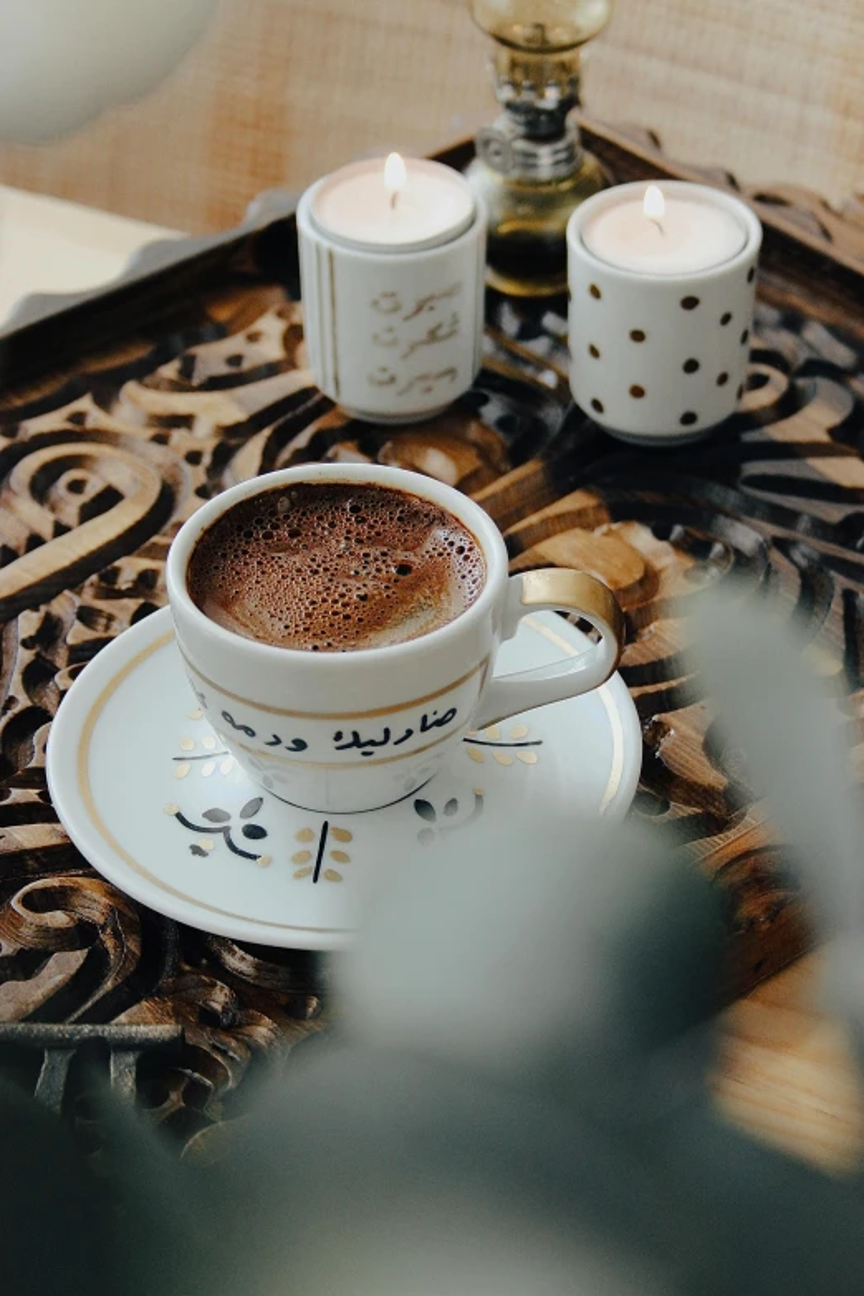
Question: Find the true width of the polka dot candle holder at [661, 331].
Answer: 4.5 cm.

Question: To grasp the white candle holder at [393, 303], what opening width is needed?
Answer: 4.6 cm.

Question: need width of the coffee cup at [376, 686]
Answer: 6.9 cm.

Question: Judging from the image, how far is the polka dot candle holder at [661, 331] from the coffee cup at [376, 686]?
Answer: 17.5 cm.

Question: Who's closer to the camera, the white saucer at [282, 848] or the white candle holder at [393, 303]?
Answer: The white saucer.

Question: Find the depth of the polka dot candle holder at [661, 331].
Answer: 61.6 cm.

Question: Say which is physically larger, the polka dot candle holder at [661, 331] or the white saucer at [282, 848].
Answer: The white saucer.

